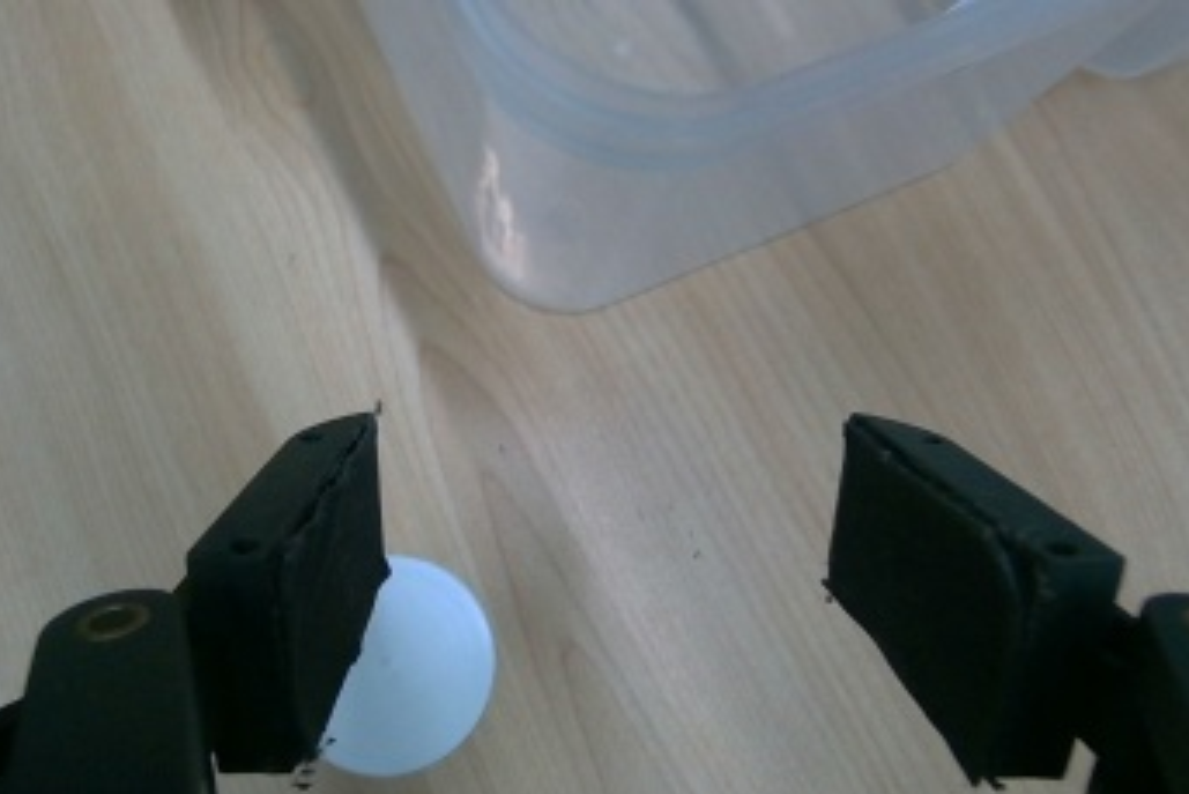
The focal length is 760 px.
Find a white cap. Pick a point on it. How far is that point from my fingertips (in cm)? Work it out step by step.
Where the fingertips would meet: pixel (602, 459), depth ≈ 11.2 cm
White cap: pixel (417, 667), depth ≈ 14.0 cm
Forward = object depth - fingertip depth = 14.0 - 11.2 = 2.8 cm
Right of the fingertips ≈ -3.2 cm
Down from the fingertips ≈ 4.0 cm
Straight-line distance = √(forward² + right² + down²) = √(2.8² + (-3.2)² + 4.0²) = 5.8 cm
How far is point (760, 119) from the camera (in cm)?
12.6
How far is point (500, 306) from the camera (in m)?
0.22
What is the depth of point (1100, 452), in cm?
22.8
